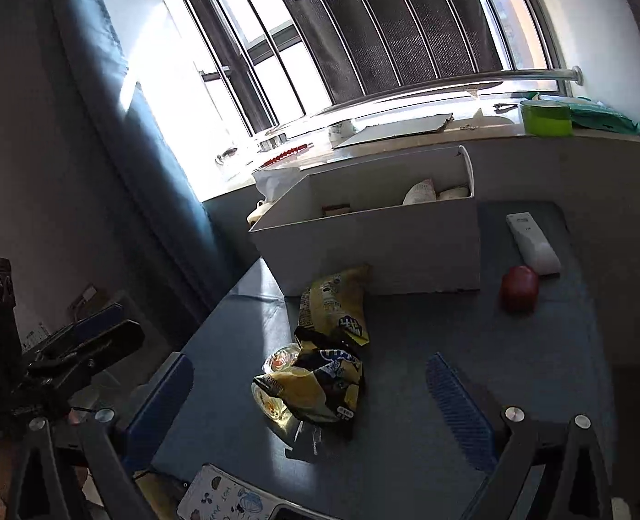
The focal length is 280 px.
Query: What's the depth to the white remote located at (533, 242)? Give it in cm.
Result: about 28.3 cm
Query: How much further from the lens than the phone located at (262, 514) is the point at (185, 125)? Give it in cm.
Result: about 59.1 cm
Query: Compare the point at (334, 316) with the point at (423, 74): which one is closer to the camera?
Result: the point at (334, 316)
